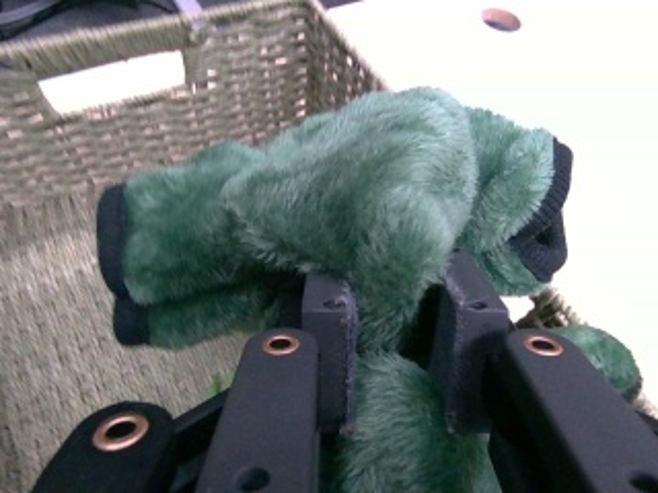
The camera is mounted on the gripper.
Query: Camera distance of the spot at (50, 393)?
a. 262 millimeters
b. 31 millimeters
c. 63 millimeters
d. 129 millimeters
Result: a.
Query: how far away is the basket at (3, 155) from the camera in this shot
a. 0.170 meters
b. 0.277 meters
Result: b.
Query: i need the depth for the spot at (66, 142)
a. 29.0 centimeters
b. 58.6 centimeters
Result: a.
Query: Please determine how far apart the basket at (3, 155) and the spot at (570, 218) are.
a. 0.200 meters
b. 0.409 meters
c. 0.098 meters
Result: b.
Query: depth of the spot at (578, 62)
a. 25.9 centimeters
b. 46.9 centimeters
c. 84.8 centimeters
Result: b.
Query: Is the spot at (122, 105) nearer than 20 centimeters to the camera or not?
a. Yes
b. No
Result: b.
